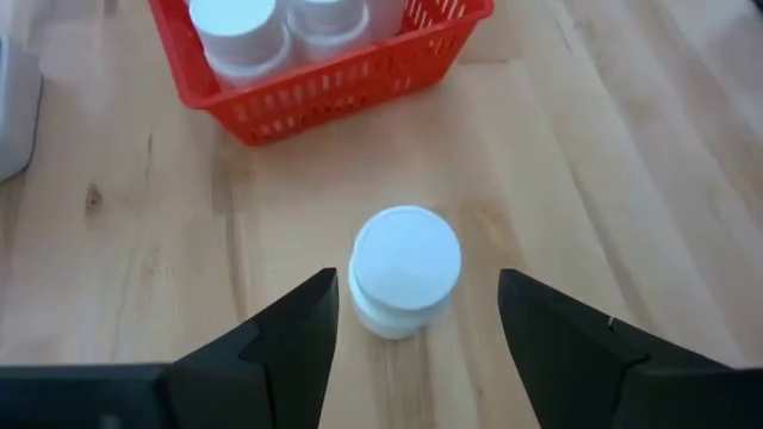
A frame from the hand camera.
Input: If the robot picked up the bottle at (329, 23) and carried it over to the red basket at (268, 111), would it move up or down in the image?
Output: Down.
Input: Would translating the gripper in the image's +x direction increase its horizontal distance from the red basket at (268, 111)? Answer yes or no.
Output: Yes.
Input: Quick question: if the gripper goes left, does it move toward the bottle? Answer yes or no.
Output: Yes.
